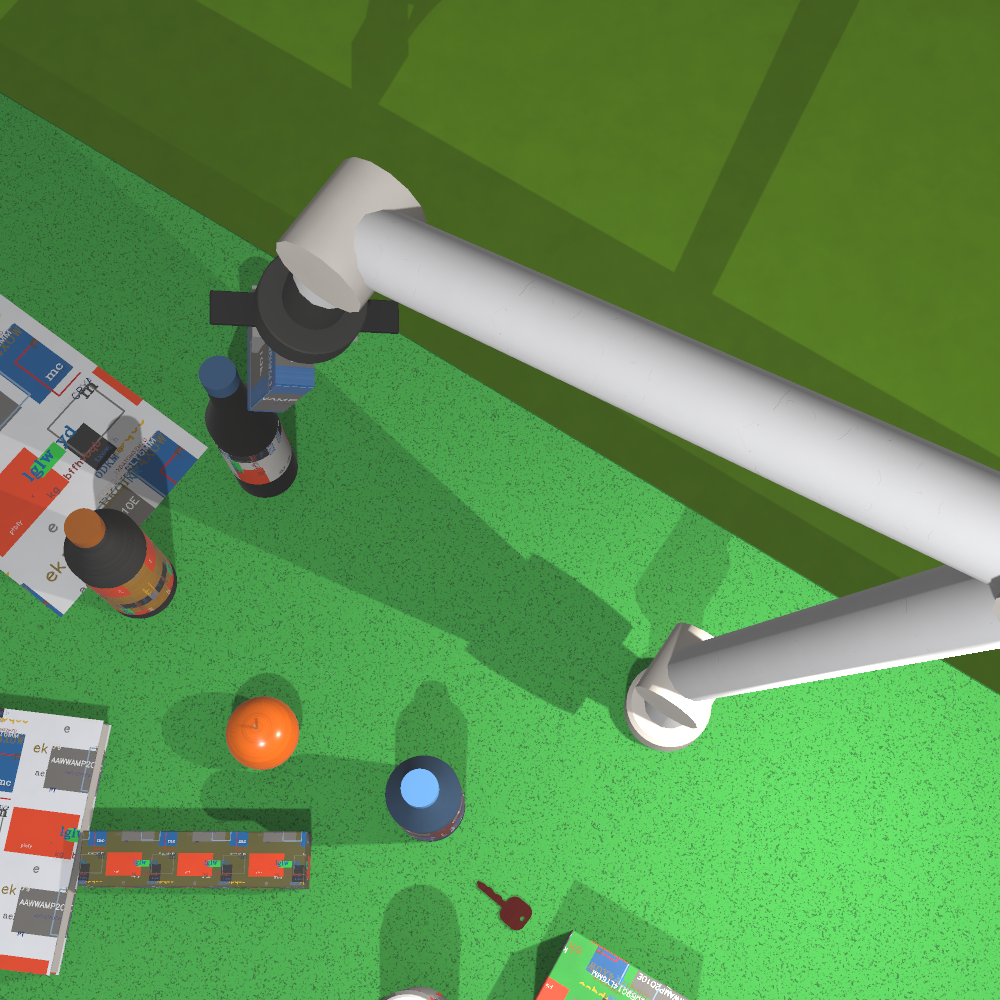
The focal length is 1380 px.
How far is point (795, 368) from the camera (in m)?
2.384
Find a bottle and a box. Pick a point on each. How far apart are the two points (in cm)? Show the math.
Bottle: pixel (118, 562), depth ≈ 115.4 cm
Box: pixel (195, 859), depth ≈ 118.1 cm
Difference in the image plane ≈ 26.1 cm
Depth difference = 118.1 - 115.4 = 2.7 cm
Total distance = √(difference in the image plane² + depth difference²) = √(26.1² + 2.7²) = 26.2 cm
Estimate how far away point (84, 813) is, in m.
1.212
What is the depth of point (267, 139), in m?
2.538
